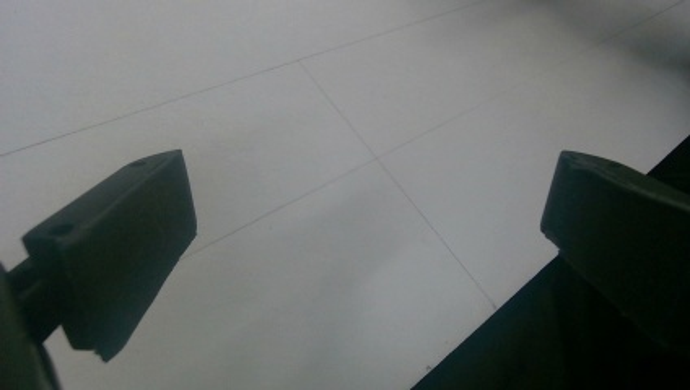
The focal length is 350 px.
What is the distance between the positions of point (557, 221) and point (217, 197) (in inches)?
6.15

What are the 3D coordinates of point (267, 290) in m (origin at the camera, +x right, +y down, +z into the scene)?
(-0.036, 0.046, 0.168)

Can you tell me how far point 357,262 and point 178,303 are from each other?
8.6cm

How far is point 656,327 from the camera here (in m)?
0.061

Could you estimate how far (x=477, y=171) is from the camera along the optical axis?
8.98 inches

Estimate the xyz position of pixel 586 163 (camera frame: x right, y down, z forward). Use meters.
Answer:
(0.052, -0.007, 0.074)

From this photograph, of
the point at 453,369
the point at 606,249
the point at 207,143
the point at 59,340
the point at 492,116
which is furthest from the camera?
the point at 492,116

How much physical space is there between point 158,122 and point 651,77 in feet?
1.346

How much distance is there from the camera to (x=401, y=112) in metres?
0.239

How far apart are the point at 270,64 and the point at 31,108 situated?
0.136 meters

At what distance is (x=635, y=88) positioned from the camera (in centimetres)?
30.6

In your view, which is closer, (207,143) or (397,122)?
(207,143)

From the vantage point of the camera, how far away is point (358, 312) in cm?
17.1

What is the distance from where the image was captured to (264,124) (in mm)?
214

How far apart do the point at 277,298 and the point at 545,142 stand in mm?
216

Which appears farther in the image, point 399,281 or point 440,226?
point 440,226

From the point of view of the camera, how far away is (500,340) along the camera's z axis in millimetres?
180

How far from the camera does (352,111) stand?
0.760 feet

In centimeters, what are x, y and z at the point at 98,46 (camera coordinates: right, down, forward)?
(-15.3, -9.2, 21.8)

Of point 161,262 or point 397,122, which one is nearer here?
point 161,262

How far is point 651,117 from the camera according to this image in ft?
0.954

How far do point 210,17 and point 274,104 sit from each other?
3.52 inches

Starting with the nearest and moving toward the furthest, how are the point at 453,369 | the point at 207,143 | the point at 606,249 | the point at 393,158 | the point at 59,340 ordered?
the point at 606,249 < the point at 59,340 < the point at 453,369 < the point at 207,143 < the point at 393,158
